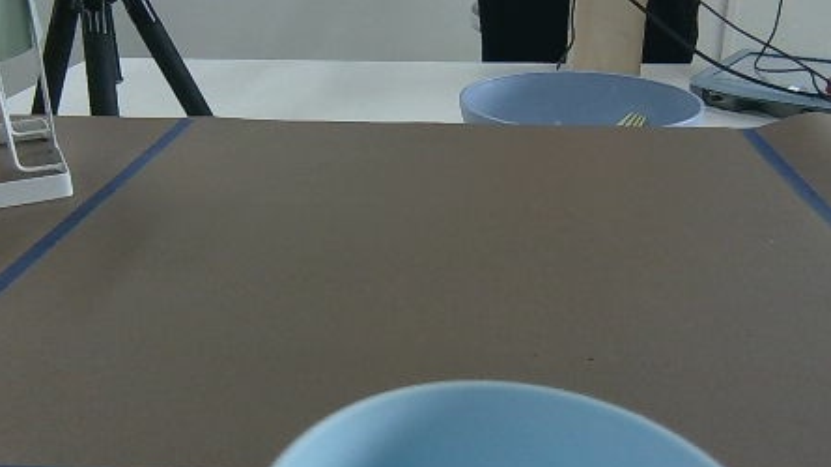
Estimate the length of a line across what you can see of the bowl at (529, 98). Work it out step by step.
Actual size ≈ 19.6 cm
Edge pixels: (460, 97), (699, 99)
Size in pixels = √((699 − 460)² + (99 − 97)²) = 239 px
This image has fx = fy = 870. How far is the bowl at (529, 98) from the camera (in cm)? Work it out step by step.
Distance from the camera = focal length × actual size / size in pixels = 870 × 19.6 / 239 = 71.3 cm
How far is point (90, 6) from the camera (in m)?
0.75
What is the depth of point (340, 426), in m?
0.17
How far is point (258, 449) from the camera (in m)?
0.28
